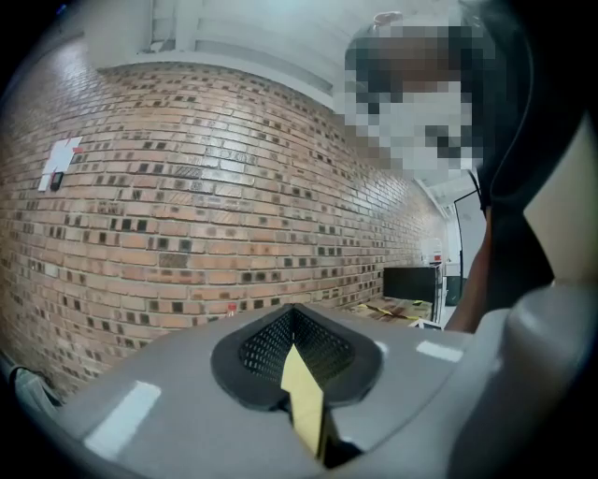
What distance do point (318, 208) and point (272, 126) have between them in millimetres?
536

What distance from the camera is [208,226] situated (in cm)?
48.9

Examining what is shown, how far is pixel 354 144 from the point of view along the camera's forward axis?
1078 mm

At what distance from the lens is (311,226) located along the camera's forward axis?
72.3 centimetres

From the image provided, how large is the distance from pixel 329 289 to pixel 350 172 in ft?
2.743

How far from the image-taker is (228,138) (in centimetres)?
54.5

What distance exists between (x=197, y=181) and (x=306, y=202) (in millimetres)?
510

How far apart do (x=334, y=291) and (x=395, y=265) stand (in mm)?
848

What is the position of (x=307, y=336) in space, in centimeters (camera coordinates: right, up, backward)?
(0.7, -7.0, -8.8)

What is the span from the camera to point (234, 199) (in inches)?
21.44

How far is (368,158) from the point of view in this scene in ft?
3.834

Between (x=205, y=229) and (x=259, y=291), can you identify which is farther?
(x=259, y=291)

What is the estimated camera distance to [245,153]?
581 mm

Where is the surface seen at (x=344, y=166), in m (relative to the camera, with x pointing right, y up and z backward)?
(0.339, 0.510, -0.932)

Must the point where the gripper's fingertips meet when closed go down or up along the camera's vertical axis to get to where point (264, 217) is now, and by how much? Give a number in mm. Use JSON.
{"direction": "up", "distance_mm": 140}

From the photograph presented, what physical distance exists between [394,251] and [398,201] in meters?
0.617

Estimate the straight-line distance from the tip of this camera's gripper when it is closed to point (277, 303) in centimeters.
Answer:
54.5

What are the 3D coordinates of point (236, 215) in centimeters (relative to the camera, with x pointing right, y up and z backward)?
(-24.8, 8.9, -54.6)

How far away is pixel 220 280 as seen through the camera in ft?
1.606

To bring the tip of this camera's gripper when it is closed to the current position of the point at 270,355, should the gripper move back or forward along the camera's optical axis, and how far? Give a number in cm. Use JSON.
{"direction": "back", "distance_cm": 3.5}

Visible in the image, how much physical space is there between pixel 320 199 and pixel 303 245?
28.9cm

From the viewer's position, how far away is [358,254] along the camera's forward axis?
89.4 cm

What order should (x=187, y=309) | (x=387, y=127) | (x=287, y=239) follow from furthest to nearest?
(x=387, y=127)
(x=287, y=239)
(x=187, y=309)

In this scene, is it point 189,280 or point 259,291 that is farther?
point 259,291

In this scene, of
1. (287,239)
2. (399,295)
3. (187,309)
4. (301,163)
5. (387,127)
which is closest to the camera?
(187,309)

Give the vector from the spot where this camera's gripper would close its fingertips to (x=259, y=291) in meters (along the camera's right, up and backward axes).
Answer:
(-0.168, -0.174, -0.449)

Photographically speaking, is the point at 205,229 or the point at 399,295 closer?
the point at 205,229
